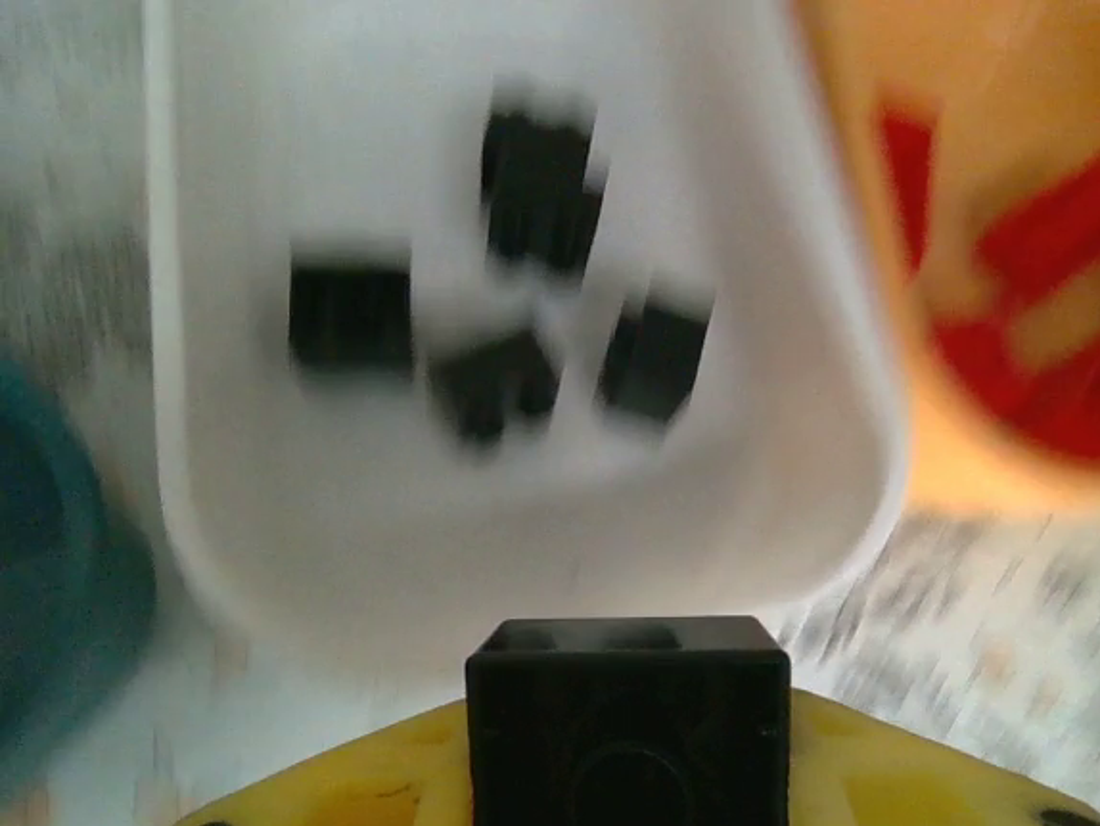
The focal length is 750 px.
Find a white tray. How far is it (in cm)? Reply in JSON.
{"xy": [317, 123], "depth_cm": 24.2}
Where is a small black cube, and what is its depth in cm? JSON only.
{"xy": [627, 738], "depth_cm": 6.8}
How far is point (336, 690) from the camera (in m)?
0.197
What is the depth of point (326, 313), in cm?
20.1
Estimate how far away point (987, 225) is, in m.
0.286
